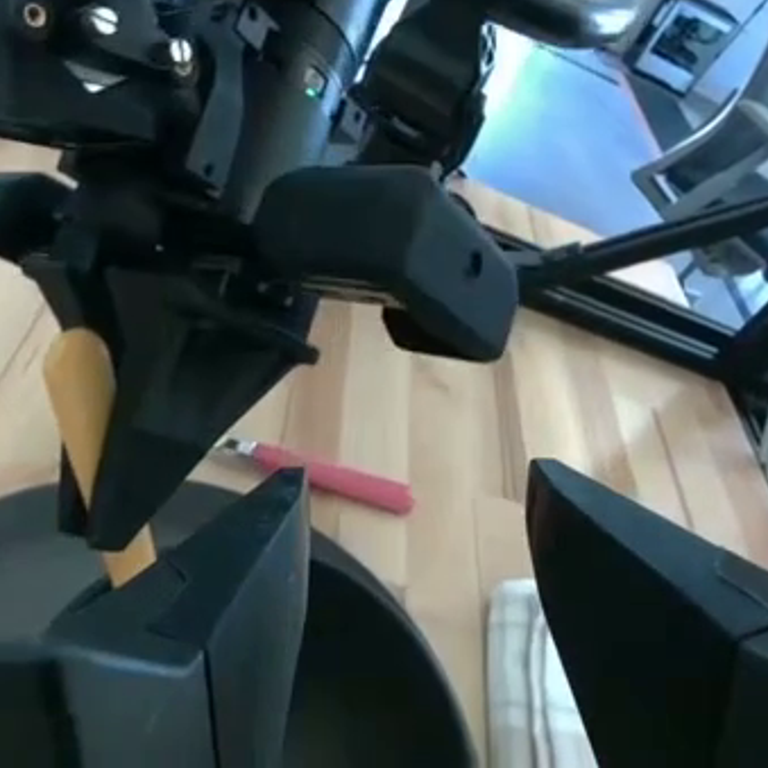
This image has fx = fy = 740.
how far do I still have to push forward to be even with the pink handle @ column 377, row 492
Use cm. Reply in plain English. Depth-wise, along the approach, the pink handle @ column 377, row 492 lies in front of the fingers by 26.7 cm.
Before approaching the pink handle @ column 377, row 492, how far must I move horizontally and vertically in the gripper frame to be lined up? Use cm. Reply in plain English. The alignment correction needed for the pink handle @ column 377, row 492 in the gripper's frame is 0.6 cm to the right and 15.1 cm down.
